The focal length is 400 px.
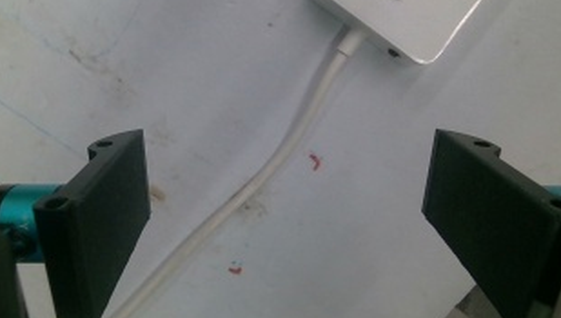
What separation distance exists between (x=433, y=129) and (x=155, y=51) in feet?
0.614

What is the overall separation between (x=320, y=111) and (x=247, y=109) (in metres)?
0.047

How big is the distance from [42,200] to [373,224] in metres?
0.235

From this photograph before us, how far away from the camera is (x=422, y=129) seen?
10.37 inches

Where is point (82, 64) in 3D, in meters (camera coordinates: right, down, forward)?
(-0.130, -0.062, 0.248)

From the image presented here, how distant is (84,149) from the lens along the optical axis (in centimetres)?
25.9

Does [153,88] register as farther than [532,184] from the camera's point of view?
Yes

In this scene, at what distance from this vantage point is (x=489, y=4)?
249 millimetres

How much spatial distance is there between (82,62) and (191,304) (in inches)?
7.26

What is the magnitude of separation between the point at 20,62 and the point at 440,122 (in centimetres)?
27.8

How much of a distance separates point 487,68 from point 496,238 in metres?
0.203

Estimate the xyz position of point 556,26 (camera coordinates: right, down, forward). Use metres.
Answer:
(0.170, -0.082, 0.253)

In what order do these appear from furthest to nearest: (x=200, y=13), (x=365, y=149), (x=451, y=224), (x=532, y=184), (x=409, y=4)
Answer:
(x=365, y=149)
(x=200, y=13)
(x=409, y=4)
(x=451, y=224)
(x=532, y=184)

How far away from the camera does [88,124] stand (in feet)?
0.840

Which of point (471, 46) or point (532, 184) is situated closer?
point (532, 184)

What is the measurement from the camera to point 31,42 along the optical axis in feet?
0.800

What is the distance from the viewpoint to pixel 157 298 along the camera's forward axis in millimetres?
283

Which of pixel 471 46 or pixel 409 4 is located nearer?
pixel 409 4

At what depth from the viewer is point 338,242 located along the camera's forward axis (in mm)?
278

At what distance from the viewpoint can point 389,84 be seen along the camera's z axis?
0.257m

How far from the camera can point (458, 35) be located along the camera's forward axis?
0.826 feet

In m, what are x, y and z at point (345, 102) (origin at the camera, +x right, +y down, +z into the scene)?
(0.042, -0.037, 0.258)

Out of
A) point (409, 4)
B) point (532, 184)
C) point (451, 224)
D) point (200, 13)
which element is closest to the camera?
point (532, 184)
